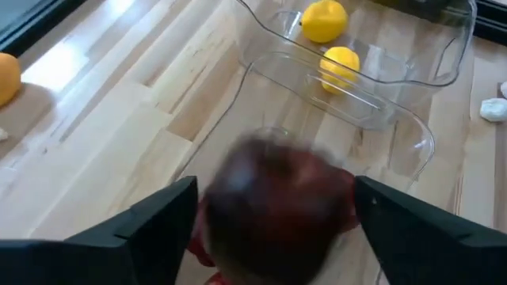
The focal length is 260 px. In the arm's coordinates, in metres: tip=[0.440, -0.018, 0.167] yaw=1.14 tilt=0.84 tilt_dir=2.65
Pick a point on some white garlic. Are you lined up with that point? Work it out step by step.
White garlic: pixel (493, 106)
Where the gripper would land if lowered straight down: (255, 243)
Gap right in the picture: about 0.327 m
Gap up in the picture: about 0.173 m
Picture right, in the arm's axes = (cos(yaw), sin(yaw)) = (cos(1.14), sin(1.14)) = (0.418, 0.909)
Picture up, in the arm's axes = (-sin(yaw), cos(yaw)) = (-0.909, 0.418)
Move = gap right * picture right + gap up * picture up = 0.327 * (0.418, 0.909) + 0.173 * (-0.909, 0.418) = (-0.021, 0.370) m
Goal = tip + move = (0.440, -0.018) + (-0.021, 0.370) = (0.419, 0.352) m
Length of the move = sqrt((-0.021)^2 + 0.370^2) = 0.371 m
Lined up (within 0.02 m)? 0.371 >= 0.02, so no
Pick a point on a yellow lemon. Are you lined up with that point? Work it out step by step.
Yellow lemon: pixel (325, 18)
Where the gripper would land if lowered straight down: (255, 243)
Gap right in the picture: about 0.096 m
Gap up in the picture: about 0.289 m
Picture right, in the arm's axes = (cos(yaw), sin(yaw)) = (cos(1.14), sin(1.14)) = (0.418, 0.909)
Picture up, in the arm's axes = (-sin(yaw), cos(yaw)) = (-0.909, 0.418)
Move = gap right * picture right + gap up * picture up = 0.096 * (0.418, 0.909) + 0.289 * (-0.909, 0.418) = (-0.223, 0.208) m
Goal = tip + move = (0.440, -0.018) + (-0.223, 0.208) = (0.217, 0.190) m
Length of the move = sqrt((-0.223)^2 + 0.208^2) = 0.305 m
Lined up (within 0.02 m)? 0.305 >= 0.02, so no
